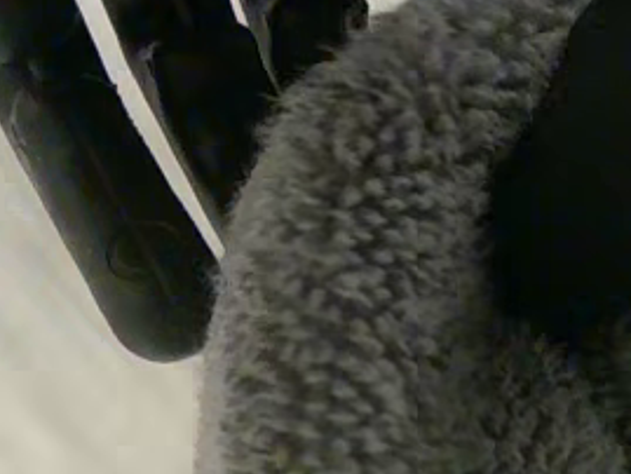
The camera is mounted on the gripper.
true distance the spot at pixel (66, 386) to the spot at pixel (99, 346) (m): 0.03
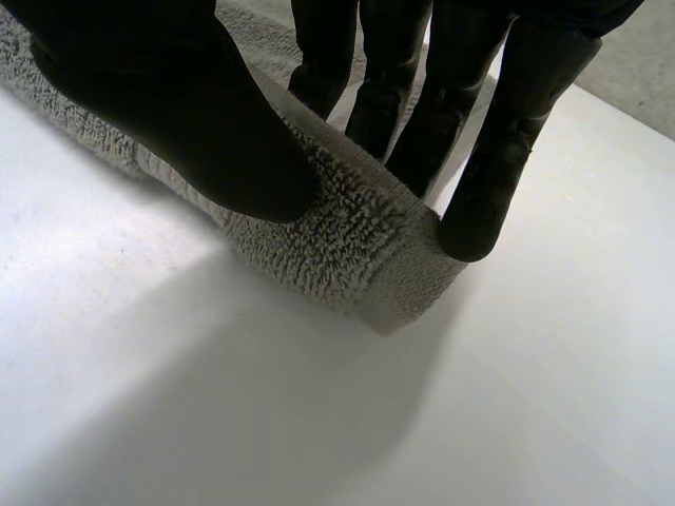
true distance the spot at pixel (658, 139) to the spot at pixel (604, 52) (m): 0.13
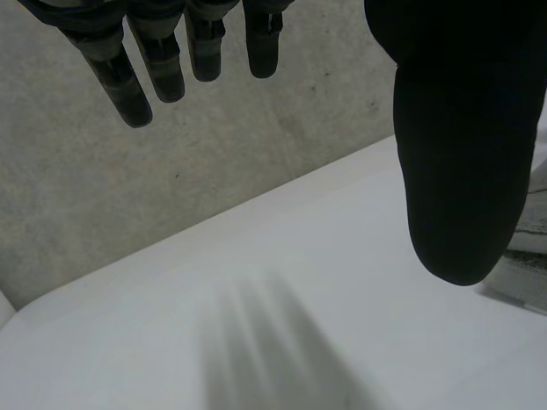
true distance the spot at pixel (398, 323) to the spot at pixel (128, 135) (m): 0.55
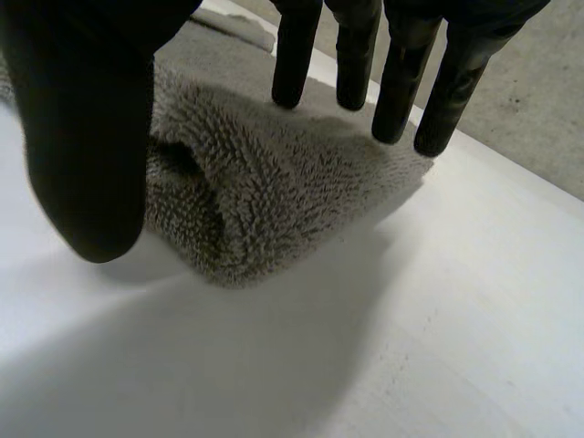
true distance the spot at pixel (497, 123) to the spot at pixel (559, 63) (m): 0.11
